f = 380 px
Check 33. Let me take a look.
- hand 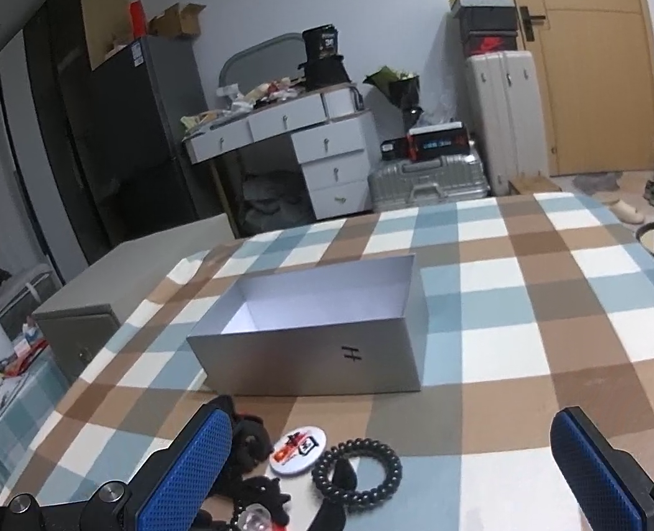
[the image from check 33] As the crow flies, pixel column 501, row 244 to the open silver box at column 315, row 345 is 279 millimetres.
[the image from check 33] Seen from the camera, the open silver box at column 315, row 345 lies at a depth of 260 millimetres.
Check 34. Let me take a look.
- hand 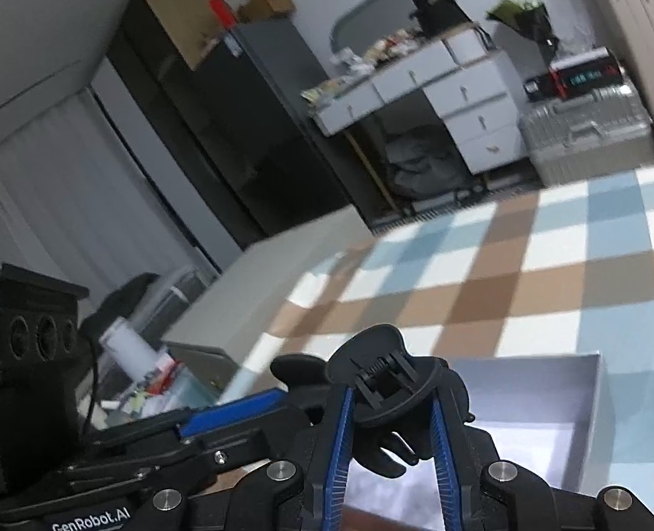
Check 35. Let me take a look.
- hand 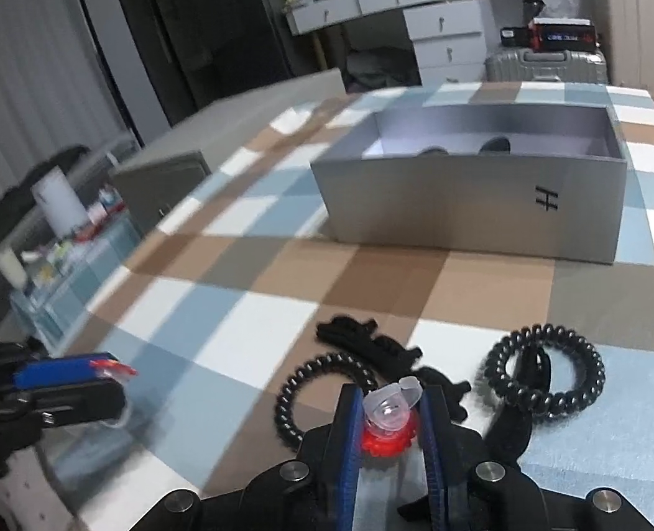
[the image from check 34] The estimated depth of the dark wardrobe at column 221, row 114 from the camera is 2191 millimetres.
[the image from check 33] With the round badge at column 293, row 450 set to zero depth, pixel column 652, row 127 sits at 1331 millimetres.
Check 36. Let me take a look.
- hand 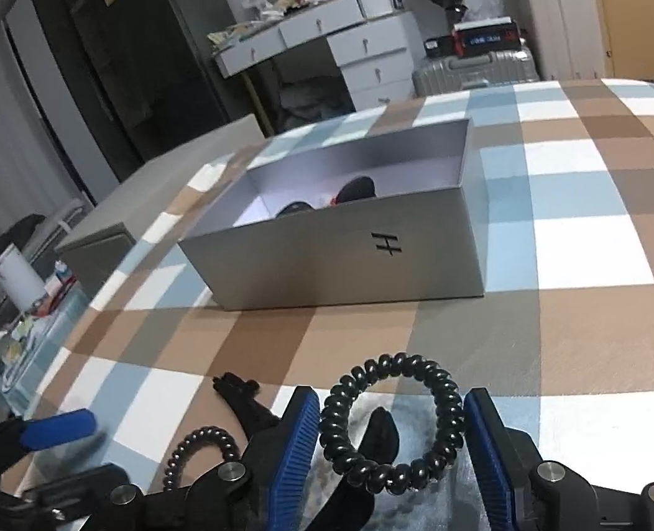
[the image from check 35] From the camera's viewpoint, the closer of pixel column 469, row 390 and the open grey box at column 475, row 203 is pixel column 469, row 390.
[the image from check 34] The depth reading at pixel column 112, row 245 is 3025 millimetres.
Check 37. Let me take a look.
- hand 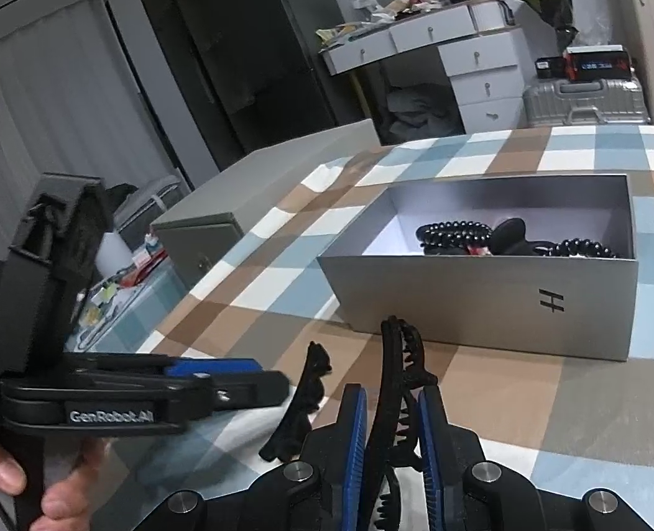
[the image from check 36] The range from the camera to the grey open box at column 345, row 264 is 201 millimetres.
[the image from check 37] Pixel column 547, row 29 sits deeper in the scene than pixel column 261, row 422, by 1165 millimetres.
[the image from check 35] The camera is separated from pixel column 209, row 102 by 2367 millimetres.
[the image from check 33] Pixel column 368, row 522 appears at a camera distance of 174 millimetres.
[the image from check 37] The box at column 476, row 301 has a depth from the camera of 185 millimetres.
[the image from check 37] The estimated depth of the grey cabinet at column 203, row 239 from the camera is 646 millimetres.
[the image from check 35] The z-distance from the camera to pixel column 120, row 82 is 2597 millimetres.
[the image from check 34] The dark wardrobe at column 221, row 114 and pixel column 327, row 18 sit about 854 millimetres from each other.
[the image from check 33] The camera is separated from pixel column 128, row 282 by 586 millimetres.
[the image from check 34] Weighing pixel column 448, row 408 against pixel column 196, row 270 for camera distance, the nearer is pixel column 448, row 408.
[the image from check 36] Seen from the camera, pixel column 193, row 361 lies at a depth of 244 millimetres.
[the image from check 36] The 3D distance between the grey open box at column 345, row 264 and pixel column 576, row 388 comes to 128 millimetres.
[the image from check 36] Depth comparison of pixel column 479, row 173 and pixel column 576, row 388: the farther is pixel column 479, row 173.
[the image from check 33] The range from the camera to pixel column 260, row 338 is 272 millimetres.
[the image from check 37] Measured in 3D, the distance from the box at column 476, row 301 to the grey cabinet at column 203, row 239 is 551 millimetres.
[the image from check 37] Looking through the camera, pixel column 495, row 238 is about 215 millimetres away.
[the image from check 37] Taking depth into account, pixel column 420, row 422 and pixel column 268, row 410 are 162 millimetres apart.
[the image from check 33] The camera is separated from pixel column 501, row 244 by 420 millimetres.
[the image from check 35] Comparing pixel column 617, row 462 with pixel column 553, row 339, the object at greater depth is pixel column 553, row 339.
